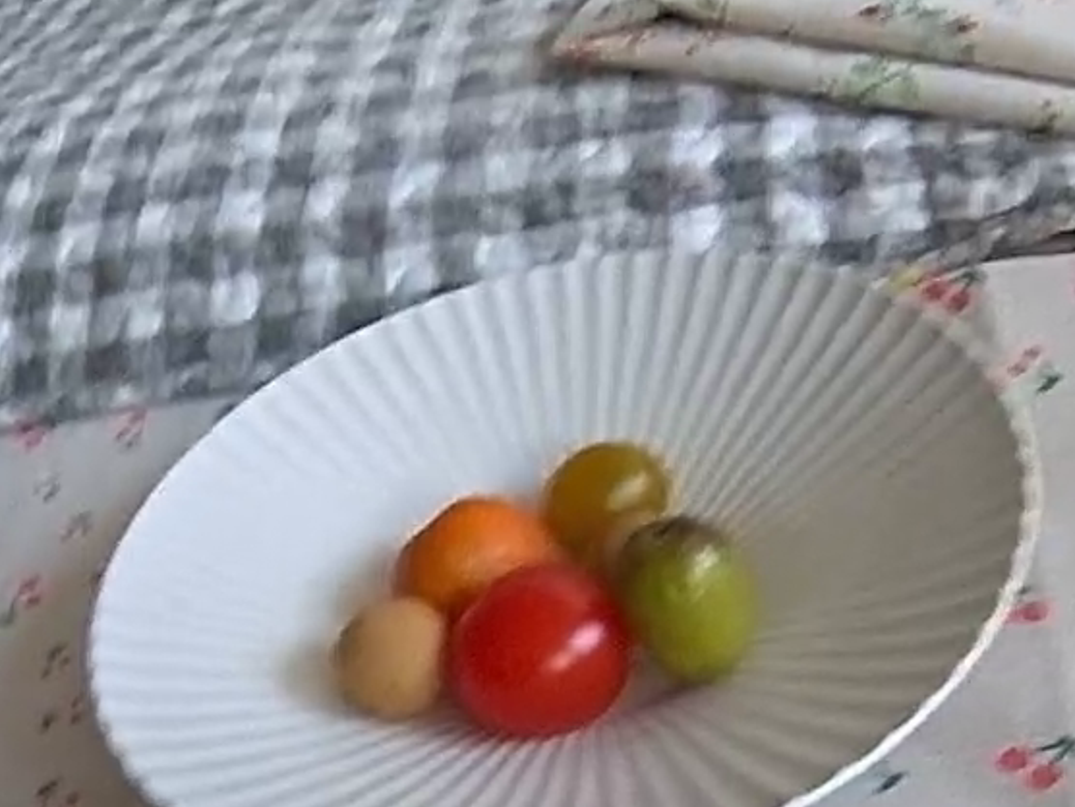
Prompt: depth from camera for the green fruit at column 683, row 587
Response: Approx. 0.292 meters

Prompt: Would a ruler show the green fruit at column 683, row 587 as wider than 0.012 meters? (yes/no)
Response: Yes

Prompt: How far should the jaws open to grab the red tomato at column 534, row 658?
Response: Approx. 0.039 meters

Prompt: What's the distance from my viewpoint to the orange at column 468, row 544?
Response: Approx. 0.330 meters

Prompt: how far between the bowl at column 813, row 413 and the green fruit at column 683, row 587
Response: Approx. 0.077 meters

